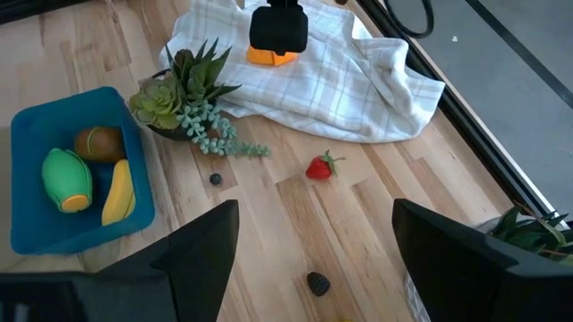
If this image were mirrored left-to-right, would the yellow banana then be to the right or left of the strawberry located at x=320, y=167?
Right.
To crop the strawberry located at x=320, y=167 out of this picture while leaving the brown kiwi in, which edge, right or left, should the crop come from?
Right.
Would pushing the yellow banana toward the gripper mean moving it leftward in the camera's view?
No.
